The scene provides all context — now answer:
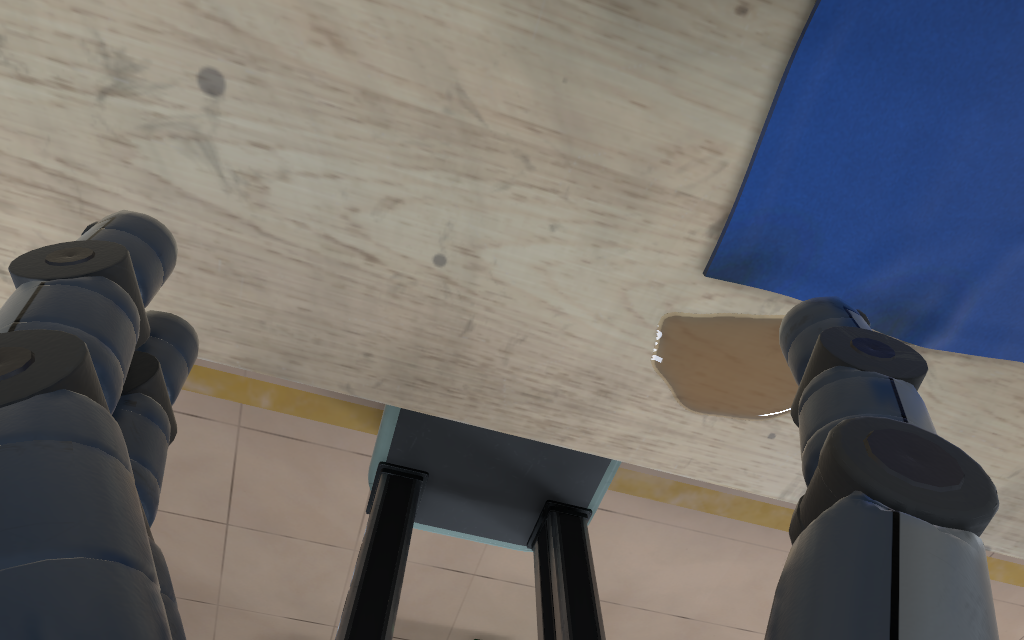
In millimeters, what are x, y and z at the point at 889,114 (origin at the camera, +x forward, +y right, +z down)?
(266, 176, -96)

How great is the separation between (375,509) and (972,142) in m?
0.988

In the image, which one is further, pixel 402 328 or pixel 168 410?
pixel 402 328

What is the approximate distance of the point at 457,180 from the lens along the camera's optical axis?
11.11 inches

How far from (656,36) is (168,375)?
0.777 ft

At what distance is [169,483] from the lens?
1487 mm

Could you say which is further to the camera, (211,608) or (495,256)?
(211,608)

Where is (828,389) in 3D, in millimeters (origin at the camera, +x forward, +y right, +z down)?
(99, 55, 12)

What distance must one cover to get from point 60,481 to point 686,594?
192.5cm

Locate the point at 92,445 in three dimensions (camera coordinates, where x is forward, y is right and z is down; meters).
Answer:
(0.060, -0.045, 0.013)

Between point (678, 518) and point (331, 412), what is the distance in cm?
96.7

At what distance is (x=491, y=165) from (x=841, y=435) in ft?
0.738

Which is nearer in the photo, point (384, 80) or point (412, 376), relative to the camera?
point (384, 80)

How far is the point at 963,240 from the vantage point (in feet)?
0.967

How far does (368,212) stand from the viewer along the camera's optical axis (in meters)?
0.289

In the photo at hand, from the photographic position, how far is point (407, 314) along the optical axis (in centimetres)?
31.6

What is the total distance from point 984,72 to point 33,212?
1.510 ft

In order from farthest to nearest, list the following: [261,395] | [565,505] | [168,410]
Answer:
[261,395], [565,505], [168,410]

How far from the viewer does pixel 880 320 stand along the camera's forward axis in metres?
0.315

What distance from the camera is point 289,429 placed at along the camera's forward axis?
1.410m

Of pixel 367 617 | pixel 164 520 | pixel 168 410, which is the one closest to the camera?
pixel 168 410

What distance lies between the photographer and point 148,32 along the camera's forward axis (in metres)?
0.251

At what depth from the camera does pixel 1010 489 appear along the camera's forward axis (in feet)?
1.248
